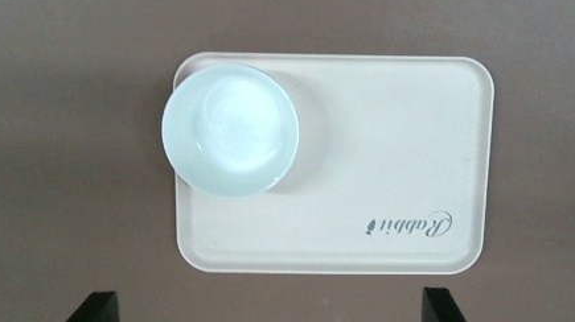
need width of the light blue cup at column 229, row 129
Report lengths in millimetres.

118mm

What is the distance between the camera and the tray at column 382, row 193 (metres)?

0.510m

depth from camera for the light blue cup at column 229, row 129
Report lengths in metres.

0.483m

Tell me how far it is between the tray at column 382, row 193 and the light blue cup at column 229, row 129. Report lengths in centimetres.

16.4cm

